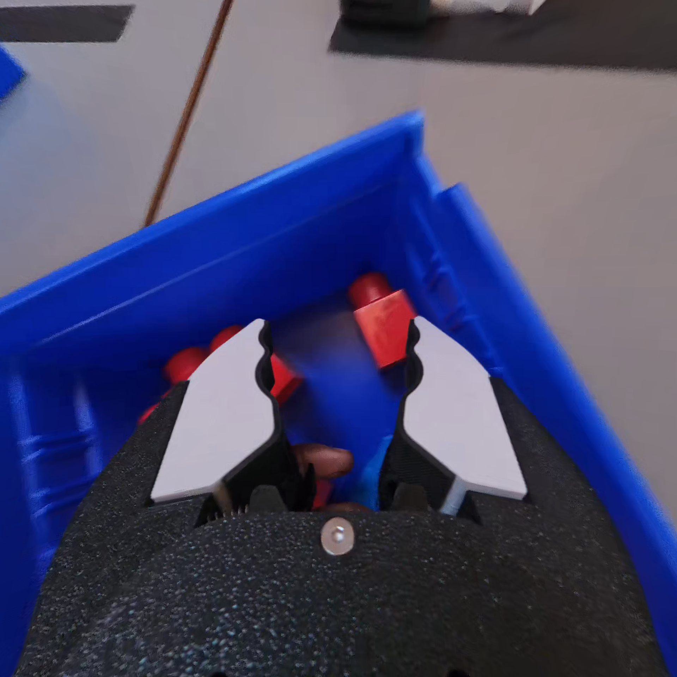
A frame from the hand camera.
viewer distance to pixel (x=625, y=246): 19.0 centimeters
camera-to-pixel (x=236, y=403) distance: 8.2 centimeters
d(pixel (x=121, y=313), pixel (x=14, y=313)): 3.4 centimeters
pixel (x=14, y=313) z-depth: 11.3 centimeters
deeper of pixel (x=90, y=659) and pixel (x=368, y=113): pixel (x=368, y=113)
